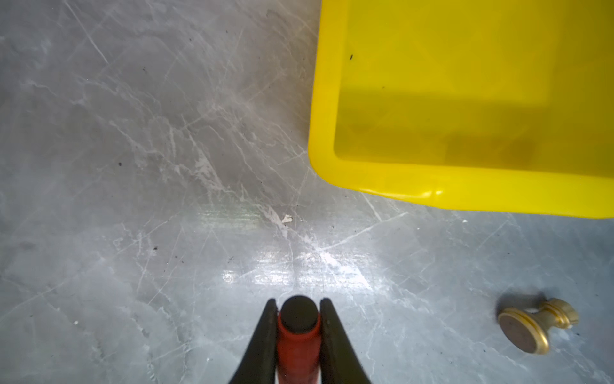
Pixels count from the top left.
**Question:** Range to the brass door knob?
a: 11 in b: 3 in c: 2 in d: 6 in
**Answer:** d

